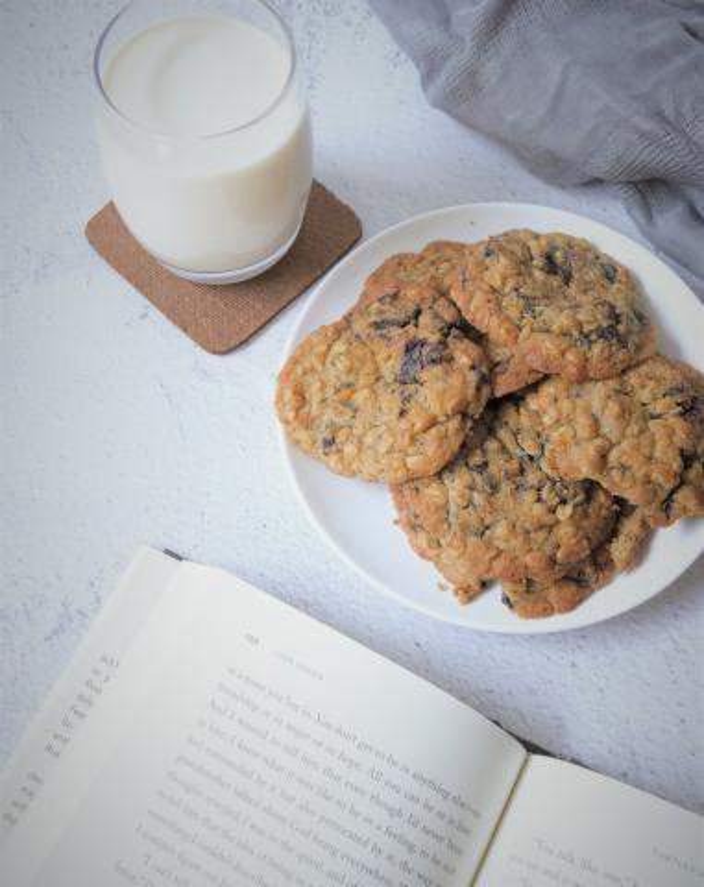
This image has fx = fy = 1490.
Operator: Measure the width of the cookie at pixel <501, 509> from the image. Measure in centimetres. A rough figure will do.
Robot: approximately 9 centimetres
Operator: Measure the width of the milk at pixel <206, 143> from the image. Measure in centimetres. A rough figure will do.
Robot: approximately 8 centimetres
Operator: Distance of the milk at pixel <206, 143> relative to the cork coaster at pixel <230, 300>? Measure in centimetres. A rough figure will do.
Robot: approximately 12 centimetres
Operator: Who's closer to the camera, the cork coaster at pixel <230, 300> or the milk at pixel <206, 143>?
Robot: the milk
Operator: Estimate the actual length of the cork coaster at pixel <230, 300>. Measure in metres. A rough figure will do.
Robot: approximately 0.11 metres
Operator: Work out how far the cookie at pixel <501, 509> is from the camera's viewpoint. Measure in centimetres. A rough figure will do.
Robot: approximately 61 centimetres
